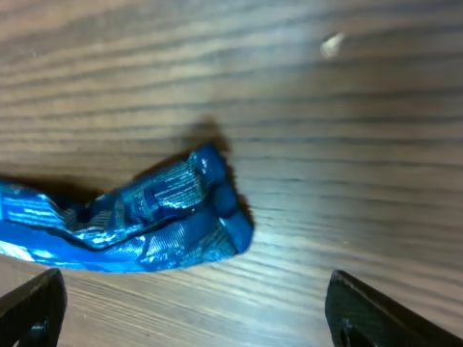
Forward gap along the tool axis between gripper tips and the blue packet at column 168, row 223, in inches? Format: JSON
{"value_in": 1.9}

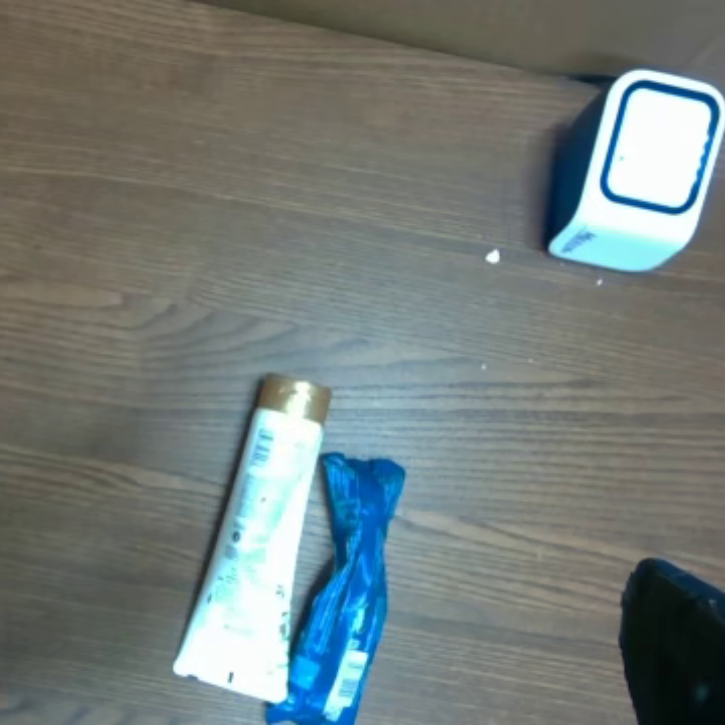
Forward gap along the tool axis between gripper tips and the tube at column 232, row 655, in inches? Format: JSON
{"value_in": 9.2}

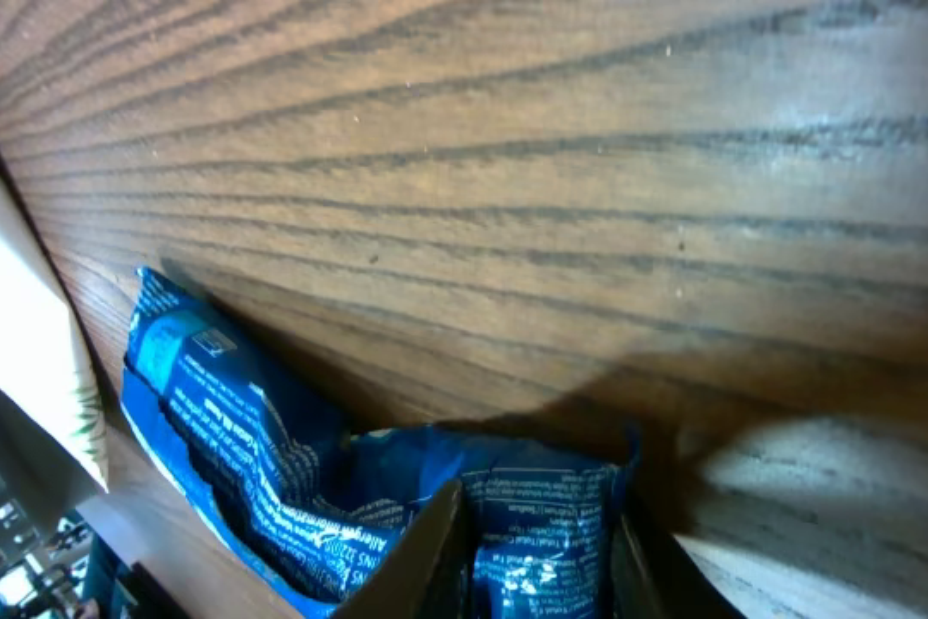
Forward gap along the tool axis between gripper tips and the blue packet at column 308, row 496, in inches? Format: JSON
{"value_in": 0.8}

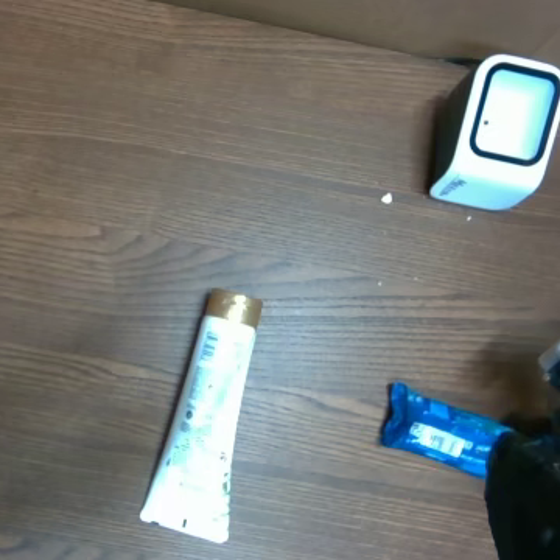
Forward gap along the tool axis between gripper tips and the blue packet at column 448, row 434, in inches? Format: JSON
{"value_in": 10.7}

